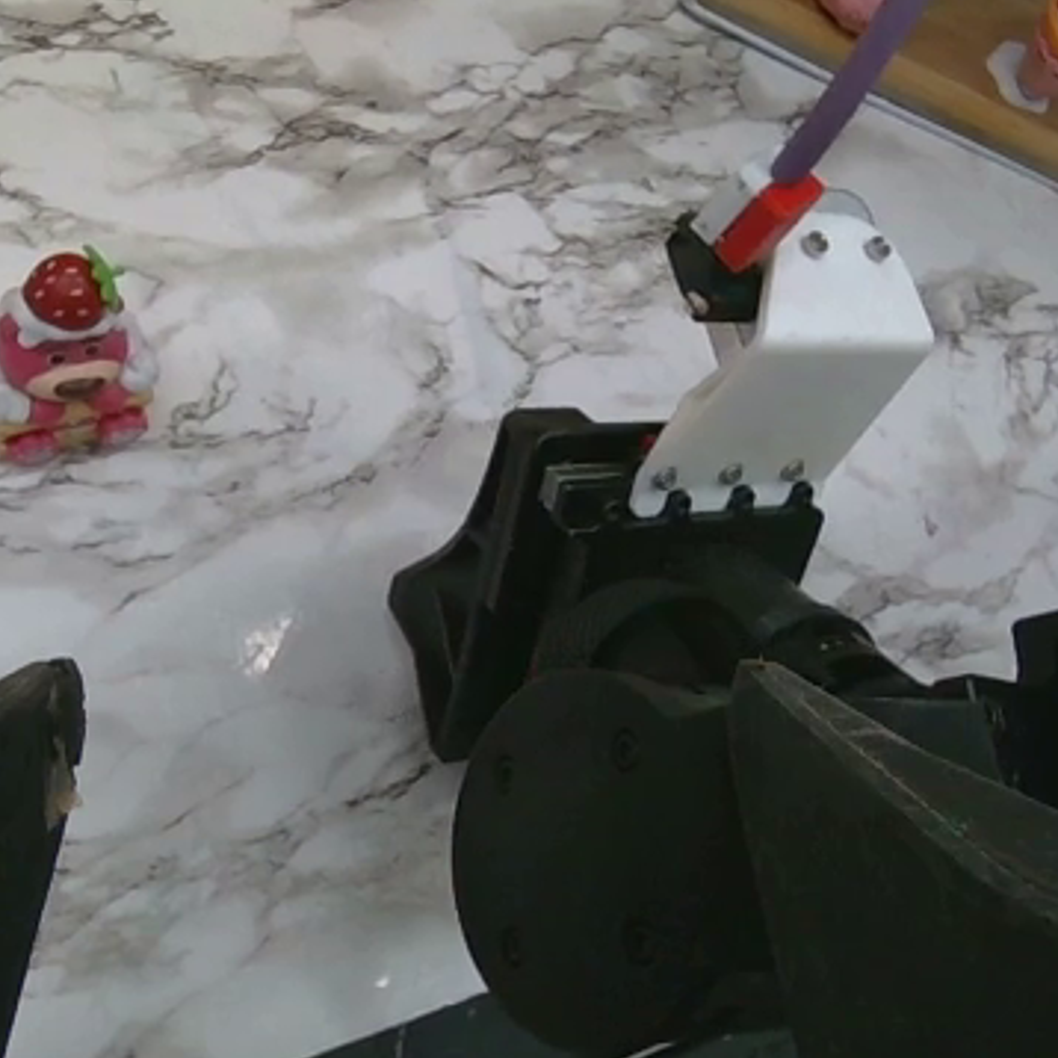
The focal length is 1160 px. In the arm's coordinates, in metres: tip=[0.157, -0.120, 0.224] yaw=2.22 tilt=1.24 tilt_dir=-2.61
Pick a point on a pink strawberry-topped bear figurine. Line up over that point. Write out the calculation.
Pink strawberry-topped bear figurine: pixel (60, 356)
Spot straight below the gripper: (182, 841)
Offset right in the picture: about -0.050 m
Offset up in the picture: about 0.124 m
Picture right, in the arm's axes = (cos(yaw), sin(yaw)) = (cos(2.22), sin(2.22)) = (-0.605, 0.797)
Picture up, in the arm's axes = (-sin(yaw), cos(yaw)) = (-0.797, -0.605)
Move = offset right * picture right + offset up * picture up = -0.050 * (-0.605, 0.797) + 0.124 * (-0.797, -0.605) = (-0.069, -0.115) m
New position = tip + move = (0.157, -0.120) + (-0.069, -0.115) = (0.088, -0.235) m
Length of the move = sqrt((-0.069)^2 + (-0.115)^2) = 0.134 m
Lined up before moving (within 0.02 m)? 0.134 >= 0.02, so no
